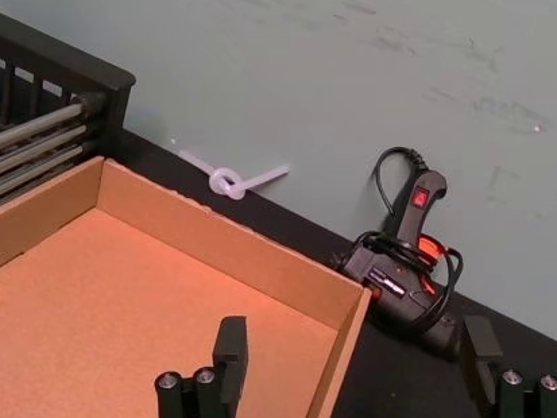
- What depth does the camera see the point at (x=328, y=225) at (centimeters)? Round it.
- 45 cm or so.
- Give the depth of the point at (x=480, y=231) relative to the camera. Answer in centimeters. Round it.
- Maybe 40 cm.
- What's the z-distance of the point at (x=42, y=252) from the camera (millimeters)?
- Its depth is about 334 mm.
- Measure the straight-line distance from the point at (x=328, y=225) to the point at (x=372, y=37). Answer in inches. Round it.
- Approximately 6 in.
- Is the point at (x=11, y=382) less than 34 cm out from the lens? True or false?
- true
